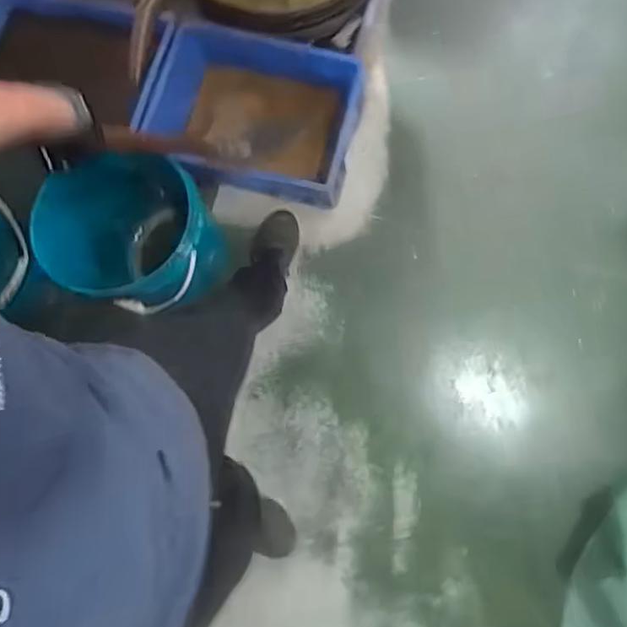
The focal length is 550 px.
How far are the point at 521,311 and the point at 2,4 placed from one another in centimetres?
144.3

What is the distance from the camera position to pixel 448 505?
1.291 meters

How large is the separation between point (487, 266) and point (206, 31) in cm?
88.7

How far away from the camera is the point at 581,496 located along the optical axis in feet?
3.984

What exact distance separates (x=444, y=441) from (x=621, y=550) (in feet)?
1.360

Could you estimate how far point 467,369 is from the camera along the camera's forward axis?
4.354 ft

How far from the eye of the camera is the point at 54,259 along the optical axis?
1240 mm

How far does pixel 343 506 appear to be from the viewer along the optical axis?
1333 millimetres

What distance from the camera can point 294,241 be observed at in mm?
1298

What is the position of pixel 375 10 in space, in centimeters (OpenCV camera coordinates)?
(16.1, -81.9, 138.4)

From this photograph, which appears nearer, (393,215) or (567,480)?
(567,480)

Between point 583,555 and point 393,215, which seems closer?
point 583,555

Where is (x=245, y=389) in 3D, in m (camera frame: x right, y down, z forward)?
(-0.147, 0.166, 1.371)

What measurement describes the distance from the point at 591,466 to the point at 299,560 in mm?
670

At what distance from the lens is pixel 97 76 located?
1.499 metres

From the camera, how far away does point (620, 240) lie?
48.43 inches

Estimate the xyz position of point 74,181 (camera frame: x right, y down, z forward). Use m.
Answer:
(-0.493, -0.283, 1.222)

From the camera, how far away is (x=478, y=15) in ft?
4.534

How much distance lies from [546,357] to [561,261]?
0.771 ft

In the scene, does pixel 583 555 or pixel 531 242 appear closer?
pixel 583 555

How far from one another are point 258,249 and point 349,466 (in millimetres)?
543
